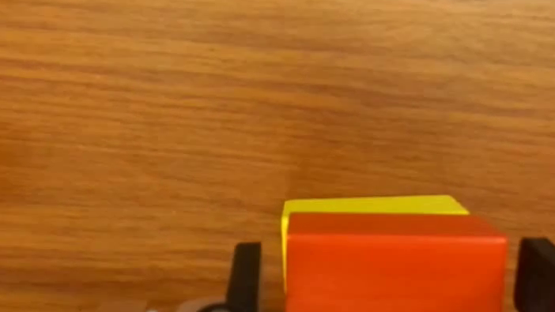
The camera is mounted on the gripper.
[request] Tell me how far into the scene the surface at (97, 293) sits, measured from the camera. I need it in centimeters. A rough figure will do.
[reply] It's about 23 centimeters away.
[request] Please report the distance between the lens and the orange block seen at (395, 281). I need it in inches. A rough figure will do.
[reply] Its depth is about 6 inches.
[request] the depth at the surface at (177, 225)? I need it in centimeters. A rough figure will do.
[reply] Roughly 22 centimeters from the viewpoint.
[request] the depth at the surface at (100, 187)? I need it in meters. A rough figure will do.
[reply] Maybe 0.22 meters.
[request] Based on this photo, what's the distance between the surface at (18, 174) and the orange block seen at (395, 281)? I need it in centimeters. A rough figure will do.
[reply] Roughly 15 centimeters in a straight line.
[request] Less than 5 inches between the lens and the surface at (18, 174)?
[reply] No
